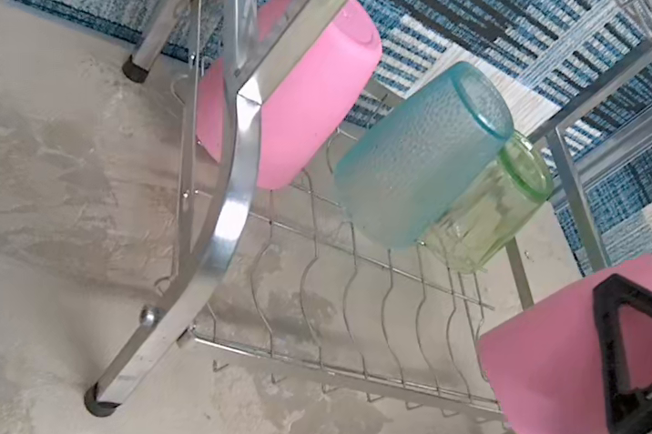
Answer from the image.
Question: teleop here, will the frosted teal-blue plastic tumbler at [431, 146] fit between the pads at 3 centimeters open?
Answer: No

Question: In the real world, how long is the frosted teal-blue plastic tumbler at [431, 146]?
Answer: Approximately 12.8 centimeters

Question: Estimate the distance that separates the frosted teal-blue plastic tumbler at [431, 146] and the pink cup at [310, 105].
Answer: Approximately 8.6 centimeters

